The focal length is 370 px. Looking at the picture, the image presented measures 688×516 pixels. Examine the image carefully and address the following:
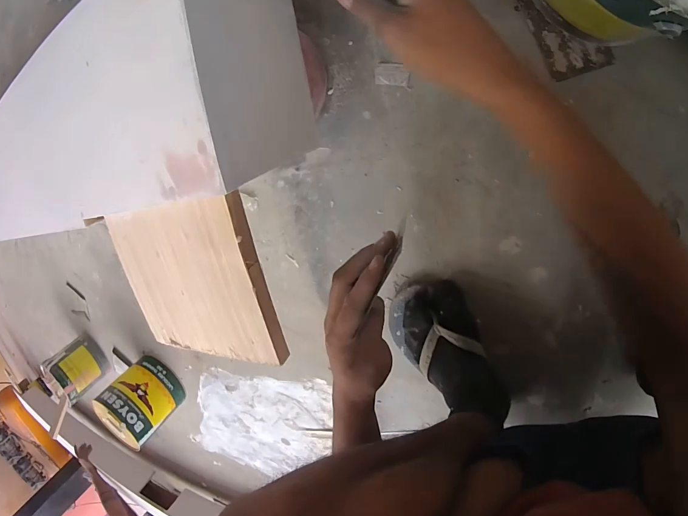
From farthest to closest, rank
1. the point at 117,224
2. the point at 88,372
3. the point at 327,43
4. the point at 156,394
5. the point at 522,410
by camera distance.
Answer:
the point at 88,372 → the point at 156,394 → the point at 522,410 → the point at 327,43 → the point at 117,224

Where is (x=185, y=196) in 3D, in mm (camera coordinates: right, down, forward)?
(-105, -40, 228)

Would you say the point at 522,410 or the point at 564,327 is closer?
the point at 564,327

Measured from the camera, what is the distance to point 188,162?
0.704 feet

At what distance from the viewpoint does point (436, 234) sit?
0.43 meters

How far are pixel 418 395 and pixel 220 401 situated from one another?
19.73 inches

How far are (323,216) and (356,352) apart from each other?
221 millimetres

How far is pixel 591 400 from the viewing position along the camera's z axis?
1.498 ft

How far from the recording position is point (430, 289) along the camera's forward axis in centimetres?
46.9

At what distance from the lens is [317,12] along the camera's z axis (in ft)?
1.16

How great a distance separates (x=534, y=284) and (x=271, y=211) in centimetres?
35.8

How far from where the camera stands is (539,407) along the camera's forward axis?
48.8cm

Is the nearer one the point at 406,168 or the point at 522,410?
the point at 406,168

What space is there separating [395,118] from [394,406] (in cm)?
45.2

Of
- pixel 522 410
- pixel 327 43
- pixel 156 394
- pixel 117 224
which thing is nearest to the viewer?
pixel 117 224

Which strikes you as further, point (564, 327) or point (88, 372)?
point (88, 372)

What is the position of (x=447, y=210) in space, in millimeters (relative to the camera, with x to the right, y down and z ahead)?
(120, -54, 418)

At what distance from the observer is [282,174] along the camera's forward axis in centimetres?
47.5

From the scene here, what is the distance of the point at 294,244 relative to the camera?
1.701 feet

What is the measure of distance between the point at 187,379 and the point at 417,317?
0.65m

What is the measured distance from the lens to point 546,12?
0.877 ft

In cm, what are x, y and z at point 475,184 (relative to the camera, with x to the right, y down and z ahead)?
(14.7, -8.1, 39.3)

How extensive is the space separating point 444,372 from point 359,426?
0.534 feet
